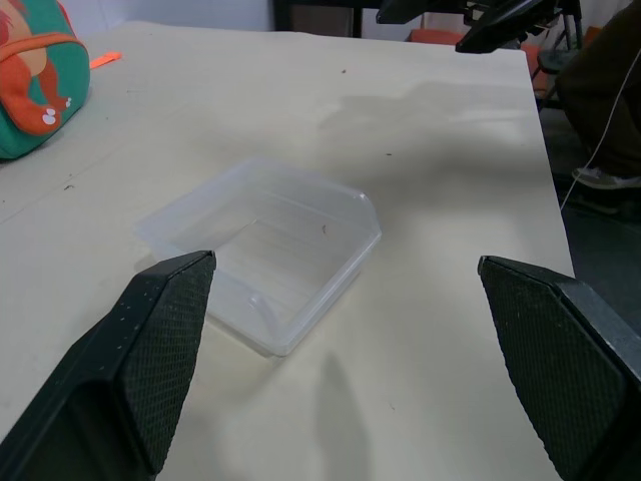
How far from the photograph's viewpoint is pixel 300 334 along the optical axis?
20.8 centimetres

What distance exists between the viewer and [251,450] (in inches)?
6.45

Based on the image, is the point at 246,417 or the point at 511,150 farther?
the point at 511,150

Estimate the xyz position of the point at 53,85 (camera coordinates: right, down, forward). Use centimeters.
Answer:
(-24.6, -14.5, 35.8)

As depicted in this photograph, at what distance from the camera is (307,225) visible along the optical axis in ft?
0.93

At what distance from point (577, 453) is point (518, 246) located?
0.22m

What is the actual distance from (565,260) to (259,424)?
0.696 ft

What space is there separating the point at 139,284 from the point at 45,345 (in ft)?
0.60

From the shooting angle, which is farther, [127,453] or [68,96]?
[68,96]

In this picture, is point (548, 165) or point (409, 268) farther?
point (548, 165)

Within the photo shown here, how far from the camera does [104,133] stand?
42.1 centimetres

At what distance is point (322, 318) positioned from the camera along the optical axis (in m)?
0.22

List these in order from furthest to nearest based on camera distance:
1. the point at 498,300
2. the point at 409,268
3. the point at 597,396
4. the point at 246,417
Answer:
the point at 409,268 > the point at 246,417 > the point at 498,300 > the point at 597,396

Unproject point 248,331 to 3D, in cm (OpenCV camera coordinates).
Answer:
(-3.9, 4.8, 21.2)

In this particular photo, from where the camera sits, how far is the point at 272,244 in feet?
0.88

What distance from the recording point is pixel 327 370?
0.19m

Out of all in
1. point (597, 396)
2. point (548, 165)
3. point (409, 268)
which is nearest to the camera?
point (597, 396)

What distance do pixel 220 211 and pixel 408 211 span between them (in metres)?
0.14

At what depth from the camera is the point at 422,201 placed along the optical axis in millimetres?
301

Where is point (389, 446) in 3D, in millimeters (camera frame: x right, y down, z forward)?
(28, 85, 163)

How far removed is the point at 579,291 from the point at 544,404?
0.073ft

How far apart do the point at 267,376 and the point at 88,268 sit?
0.491ft

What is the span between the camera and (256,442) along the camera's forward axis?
6.55 inches
